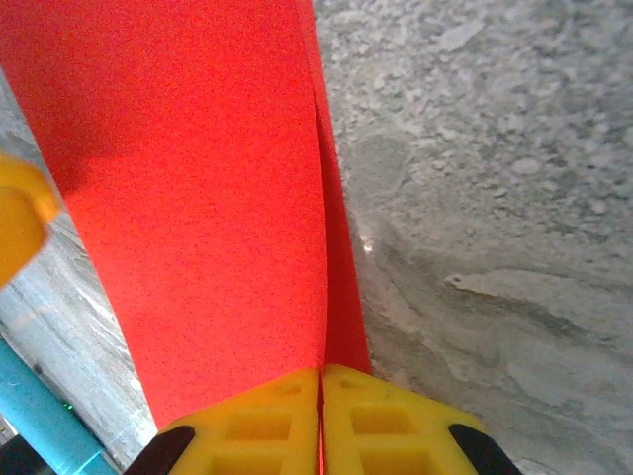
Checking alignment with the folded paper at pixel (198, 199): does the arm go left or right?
Left for the folded paper at pixel (198, 199).
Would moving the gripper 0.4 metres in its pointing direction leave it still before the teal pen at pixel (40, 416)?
no
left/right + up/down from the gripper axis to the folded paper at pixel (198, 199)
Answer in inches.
Move the gripper 1.2 inches left and 1.6 inches up.
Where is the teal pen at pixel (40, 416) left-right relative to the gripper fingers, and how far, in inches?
8.9 inches left, approximately.
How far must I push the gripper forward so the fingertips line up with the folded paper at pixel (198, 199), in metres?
Something like 0.020 metres.
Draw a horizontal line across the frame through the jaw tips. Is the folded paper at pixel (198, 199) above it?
Yes.
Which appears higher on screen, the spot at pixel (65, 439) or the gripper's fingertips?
The gripper's fingertips are higher in the picture.
